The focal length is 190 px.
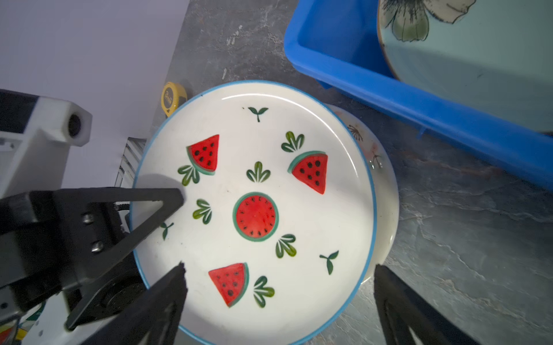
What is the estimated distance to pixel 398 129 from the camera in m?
0.188

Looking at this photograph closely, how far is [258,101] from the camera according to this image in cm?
17.5

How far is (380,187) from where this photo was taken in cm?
17.8

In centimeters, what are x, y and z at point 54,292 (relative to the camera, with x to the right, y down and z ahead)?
(-15.3, 8.1, 13.2)

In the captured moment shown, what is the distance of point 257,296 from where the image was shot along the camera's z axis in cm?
16.4

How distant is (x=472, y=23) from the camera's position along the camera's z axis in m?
0.150

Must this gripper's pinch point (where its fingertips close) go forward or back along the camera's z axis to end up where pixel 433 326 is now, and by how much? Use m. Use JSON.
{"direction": "back", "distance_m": 0.034}

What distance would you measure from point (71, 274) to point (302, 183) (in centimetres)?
17.7

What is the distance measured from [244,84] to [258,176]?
0.077 metres

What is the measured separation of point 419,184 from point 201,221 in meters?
0.200

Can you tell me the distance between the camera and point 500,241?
0.151 meters

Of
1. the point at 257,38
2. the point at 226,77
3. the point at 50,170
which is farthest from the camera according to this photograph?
the point at 226,77

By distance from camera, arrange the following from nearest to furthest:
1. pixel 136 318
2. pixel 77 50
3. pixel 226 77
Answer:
pixel 136 318 < pixel 226 77 < pixel 77 50

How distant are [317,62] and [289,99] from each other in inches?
1.78

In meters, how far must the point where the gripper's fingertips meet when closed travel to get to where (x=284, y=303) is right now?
0.086

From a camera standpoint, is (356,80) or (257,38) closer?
(356,80)

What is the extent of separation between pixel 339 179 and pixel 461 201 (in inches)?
4.12

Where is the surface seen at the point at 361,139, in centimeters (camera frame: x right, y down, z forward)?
(7.9, -2.4, 18.7)

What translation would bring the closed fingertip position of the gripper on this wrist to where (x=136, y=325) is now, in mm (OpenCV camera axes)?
(-45, -2, -31)

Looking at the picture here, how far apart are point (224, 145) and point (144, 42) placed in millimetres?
370

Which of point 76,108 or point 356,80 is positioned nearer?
point 356,80

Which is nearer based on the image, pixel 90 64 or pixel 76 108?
pixel 76 108

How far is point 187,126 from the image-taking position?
0.586ft

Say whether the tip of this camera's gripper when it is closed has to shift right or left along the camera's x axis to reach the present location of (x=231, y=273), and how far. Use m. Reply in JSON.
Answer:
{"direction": "left", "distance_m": 0.040}

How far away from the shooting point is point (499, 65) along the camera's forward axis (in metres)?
0.142

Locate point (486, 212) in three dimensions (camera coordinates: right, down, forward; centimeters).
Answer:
(16.5, 3.5, 15.5)

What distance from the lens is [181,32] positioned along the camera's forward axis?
0.382 meters
